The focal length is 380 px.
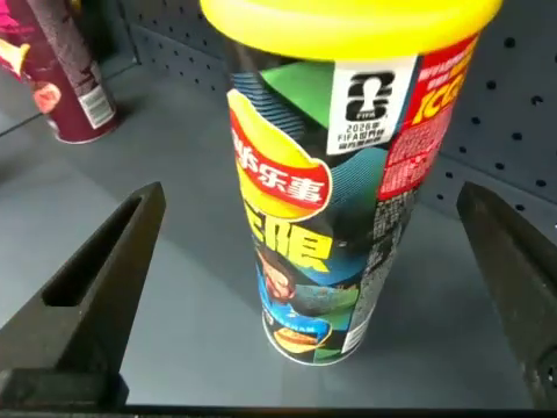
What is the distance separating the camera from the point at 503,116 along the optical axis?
22.6 cm

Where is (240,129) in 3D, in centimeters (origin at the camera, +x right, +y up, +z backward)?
(-1.0, 2.1, -10.0)

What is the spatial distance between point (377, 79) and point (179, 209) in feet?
0.85

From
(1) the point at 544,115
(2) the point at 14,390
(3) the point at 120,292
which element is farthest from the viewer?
(1) the point at 544,115

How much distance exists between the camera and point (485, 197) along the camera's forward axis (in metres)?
0.11

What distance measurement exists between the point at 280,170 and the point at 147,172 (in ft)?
0.87

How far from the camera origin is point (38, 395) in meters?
0.06

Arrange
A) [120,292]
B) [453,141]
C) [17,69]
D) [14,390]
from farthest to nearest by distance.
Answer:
[17,69]
[453,141]
[120,292]
[14,390]

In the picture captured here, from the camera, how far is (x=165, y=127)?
378 mm

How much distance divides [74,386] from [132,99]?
0.39 meters

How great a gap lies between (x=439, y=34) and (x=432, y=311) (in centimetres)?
21.7

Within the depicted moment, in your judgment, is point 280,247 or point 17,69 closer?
point 280,247

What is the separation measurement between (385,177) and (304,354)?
0.15m

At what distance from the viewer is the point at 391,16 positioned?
0.06 metres

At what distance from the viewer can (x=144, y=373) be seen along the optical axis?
0.23 m

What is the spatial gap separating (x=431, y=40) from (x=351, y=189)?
4.3cm

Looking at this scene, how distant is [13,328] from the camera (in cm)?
7.3

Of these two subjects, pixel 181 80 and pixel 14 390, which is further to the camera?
pixel 181 80

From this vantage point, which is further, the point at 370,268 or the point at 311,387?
the point at 311,387

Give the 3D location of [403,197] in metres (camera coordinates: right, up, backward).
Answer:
(0.037, 0.003, -0.113)

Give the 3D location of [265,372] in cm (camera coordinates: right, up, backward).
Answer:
(-0.7, -9.7, -22.7)

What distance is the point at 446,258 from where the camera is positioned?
10.62 inches

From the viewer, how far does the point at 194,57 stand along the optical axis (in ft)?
1.27
